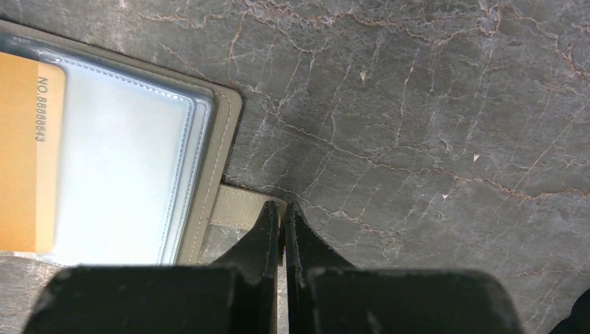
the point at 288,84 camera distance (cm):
13
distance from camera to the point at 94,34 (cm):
11
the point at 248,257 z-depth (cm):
8
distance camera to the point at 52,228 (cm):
14
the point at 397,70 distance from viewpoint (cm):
13
